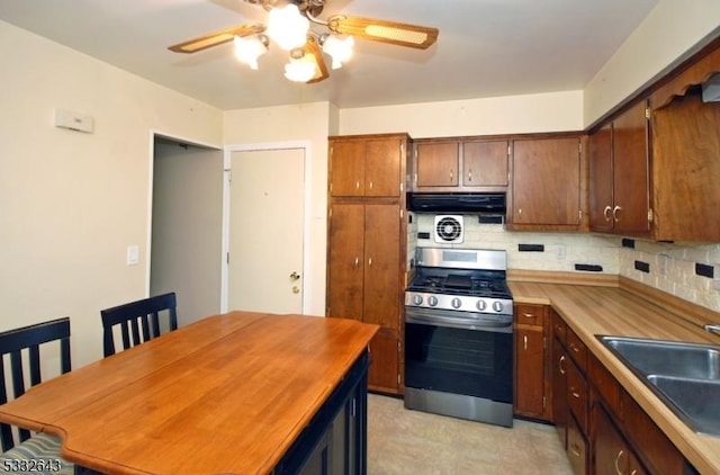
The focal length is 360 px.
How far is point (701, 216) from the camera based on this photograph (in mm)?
1593

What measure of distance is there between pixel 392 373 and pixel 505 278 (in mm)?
1265

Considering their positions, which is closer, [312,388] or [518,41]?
[312,388]

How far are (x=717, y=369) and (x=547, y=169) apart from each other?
1.73 metres

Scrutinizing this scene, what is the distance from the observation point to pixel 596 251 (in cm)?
294

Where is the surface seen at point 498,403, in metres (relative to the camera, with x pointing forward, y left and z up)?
(2.55, -1.00, -1.19)

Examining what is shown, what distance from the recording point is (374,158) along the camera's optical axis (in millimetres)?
2965

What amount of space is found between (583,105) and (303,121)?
2.36 m

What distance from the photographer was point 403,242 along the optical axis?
2877 millimetres

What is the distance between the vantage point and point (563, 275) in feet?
9.84

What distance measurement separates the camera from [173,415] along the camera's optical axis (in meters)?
1.00

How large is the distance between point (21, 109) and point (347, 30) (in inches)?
77.9

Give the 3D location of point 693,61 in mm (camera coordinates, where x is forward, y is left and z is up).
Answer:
(1426, -1339, 707)

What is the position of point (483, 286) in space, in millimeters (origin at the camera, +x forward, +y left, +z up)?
(2857, -991, -394)

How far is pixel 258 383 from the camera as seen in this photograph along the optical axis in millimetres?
1209

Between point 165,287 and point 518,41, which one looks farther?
point 165,287

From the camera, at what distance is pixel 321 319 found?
1.99 meters

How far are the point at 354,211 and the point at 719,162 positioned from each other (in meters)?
2.18

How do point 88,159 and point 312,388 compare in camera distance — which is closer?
point 312,388

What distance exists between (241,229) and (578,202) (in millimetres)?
2933

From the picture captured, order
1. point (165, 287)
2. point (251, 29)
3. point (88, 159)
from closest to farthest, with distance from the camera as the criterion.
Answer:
point (251, 29)
point (88, 159)
point (165, 287)

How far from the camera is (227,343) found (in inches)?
62.8

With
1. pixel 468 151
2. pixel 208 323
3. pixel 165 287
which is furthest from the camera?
pixel 165 287
